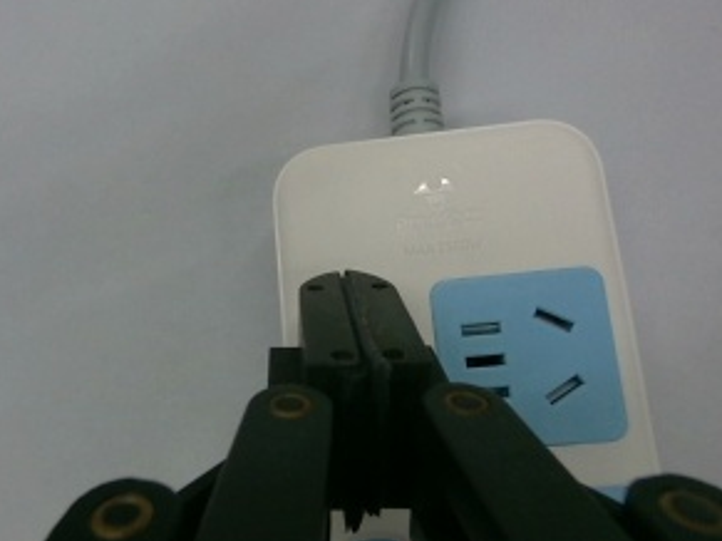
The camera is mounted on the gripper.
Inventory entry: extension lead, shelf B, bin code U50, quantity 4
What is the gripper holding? Nothing; its jaws are closed
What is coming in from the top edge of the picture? A grey cable
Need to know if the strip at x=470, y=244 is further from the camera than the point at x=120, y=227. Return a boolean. False
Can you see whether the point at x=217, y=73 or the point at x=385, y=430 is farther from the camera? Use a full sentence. Of the point at x=217, y=73 and the point at x=385, y=430, the one sitting further away is the point at x=217, y=73.
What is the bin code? U50
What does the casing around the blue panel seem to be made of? It seems to be made of smooth white plastic.
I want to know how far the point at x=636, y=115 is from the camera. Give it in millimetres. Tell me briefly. The point at x=636, y=115 sits 155 millimeters from the camera.
